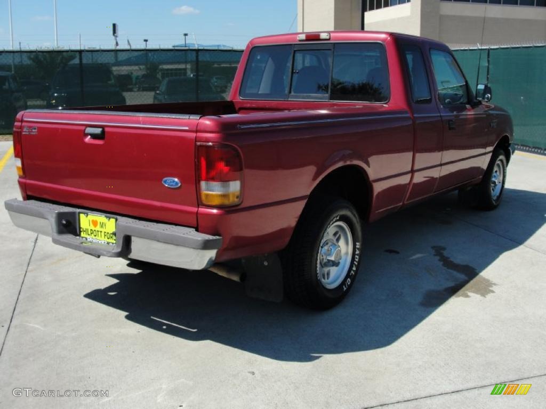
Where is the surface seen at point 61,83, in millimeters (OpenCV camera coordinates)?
(-5492, -3143, 15367)

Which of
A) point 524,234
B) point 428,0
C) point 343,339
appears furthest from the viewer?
point 428,0

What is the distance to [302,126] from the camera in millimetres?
3773

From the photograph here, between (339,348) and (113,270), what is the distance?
2.30 meters

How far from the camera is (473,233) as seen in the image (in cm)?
625

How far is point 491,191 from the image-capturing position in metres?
7.01

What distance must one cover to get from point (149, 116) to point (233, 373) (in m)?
1.58

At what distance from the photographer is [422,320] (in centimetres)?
414

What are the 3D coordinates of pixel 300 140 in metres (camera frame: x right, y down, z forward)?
(0.17, -0.40, 3.74)

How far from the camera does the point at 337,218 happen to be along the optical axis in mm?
4219

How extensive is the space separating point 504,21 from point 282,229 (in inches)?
1334

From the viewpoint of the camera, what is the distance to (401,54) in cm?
502

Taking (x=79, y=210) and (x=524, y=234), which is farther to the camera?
(x=524, y=234)

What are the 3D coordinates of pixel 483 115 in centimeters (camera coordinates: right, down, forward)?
(226, -96, 636)

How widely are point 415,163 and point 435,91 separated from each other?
2.74ft

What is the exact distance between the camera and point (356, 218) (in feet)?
14.5

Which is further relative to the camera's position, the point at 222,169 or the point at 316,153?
the point at 316,153

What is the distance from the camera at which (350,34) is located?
518cm

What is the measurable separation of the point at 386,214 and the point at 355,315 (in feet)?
3.58

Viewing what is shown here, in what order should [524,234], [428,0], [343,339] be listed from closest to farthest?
[343,339] → [524,234] → [428,0]

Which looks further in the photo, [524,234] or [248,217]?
[524,234]

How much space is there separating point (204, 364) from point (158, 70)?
43.9 feet

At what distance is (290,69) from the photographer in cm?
552
